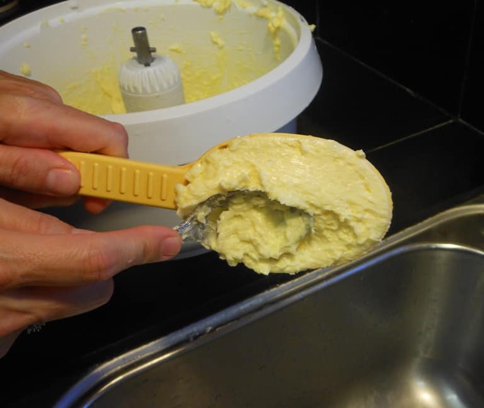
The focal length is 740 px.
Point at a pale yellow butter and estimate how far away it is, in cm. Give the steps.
Location: (288, 203)
Endpoints: (176, 194), (390, 209)
Size in the image = sqrt((390 - 176)^2 + (209 - 194)^2) = 215 px
Actual size ≈ 8.9 cm
Depth = focal length * actual size / size in the image = 740 * 8.9 / 215 = 30.6 cm
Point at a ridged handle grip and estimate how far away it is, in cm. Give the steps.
Location: (127, 179)
Endpoints: (59, 153), (184, 181)
Size in the image = sqrt((184 - 59)^2 + (181 - 153)^2) = 128 px
Actual size ≈ 5.2 cm
Depth = focal length * actual size / size in the image = 740 * 5.2 / 128 = 30.1 cm
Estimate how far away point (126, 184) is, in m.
0.300
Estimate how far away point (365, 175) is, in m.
0.304
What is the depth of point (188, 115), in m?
0.347
